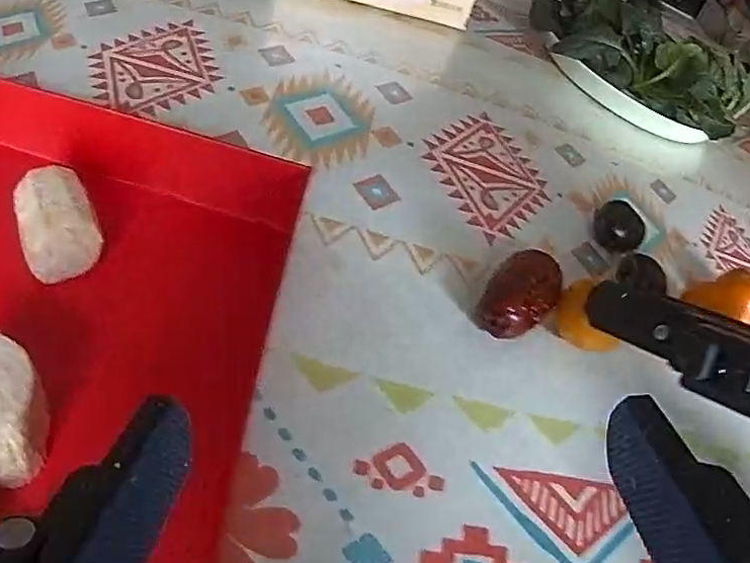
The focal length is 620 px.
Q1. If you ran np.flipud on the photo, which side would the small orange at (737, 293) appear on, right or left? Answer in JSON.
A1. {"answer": "right"}

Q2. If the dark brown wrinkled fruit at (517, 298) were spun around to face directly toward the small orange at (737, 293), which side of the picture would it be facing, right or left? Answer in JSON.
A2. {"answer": "right"}

